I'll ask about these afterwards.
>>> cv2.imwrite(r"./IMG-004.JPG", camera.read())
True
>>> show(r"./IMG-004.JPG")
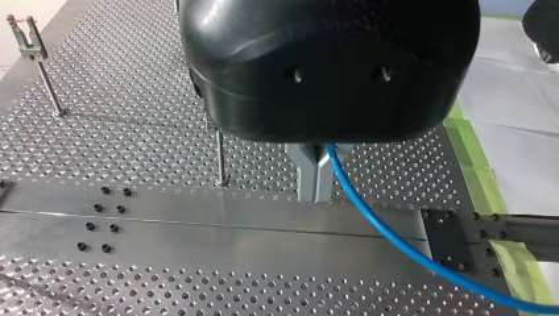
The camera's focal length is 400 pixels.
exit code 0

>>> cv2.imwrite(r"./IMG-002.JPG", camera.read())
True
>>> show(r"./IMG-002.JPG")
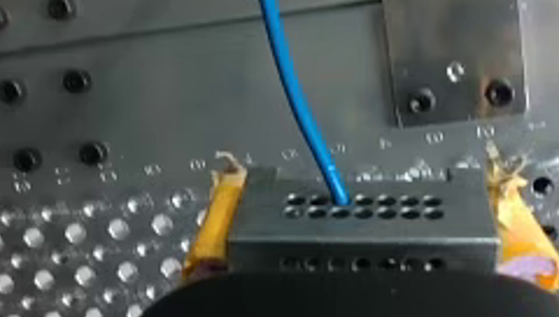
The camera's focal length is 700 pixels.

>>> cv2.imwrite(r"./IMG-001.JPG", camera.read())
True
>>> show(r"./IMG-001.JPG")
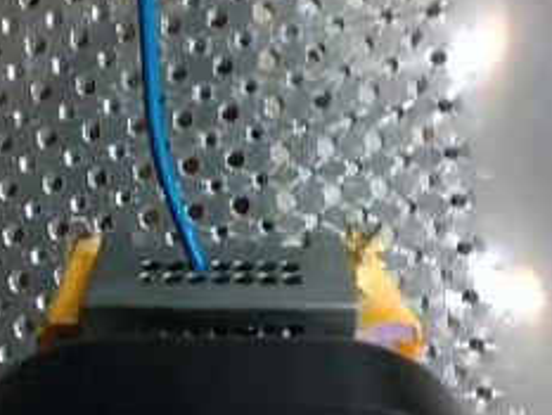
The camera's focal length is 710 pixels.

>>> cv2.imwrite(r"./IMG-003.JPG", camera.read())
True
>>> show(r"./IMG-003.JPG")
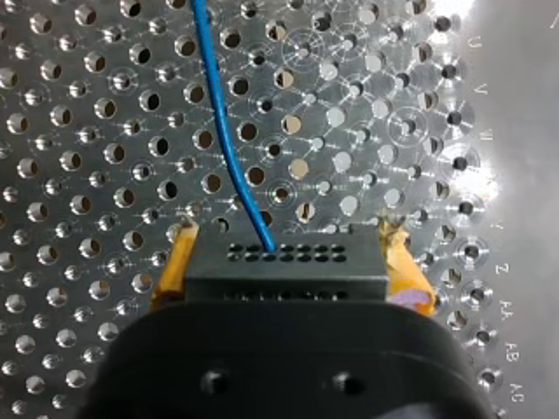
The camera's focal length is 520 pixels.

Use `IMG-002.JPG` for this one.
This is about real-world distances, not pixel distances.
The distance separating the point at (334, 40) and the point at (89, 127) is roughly 111 mm.
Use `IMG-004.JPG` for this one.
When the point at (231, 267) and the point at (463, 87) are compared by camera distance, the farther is the point at (463, 87).
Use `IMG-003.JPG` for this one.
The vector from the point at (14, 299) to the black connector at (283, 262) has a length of 193 mm.
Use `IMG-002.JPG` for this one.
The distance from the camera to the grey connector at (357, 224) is 109 mm.
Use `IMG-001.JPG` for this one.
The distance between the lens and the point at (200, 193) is 313 mm.
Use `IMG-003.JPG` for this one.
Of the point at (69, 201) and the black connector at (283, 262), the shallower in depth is the black connector at (283, 262).
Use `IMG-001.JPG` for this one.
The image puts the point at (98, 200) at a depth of 311 mm.
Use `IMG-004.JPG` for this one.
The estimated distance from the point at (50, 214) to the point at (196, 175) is 196 mm.
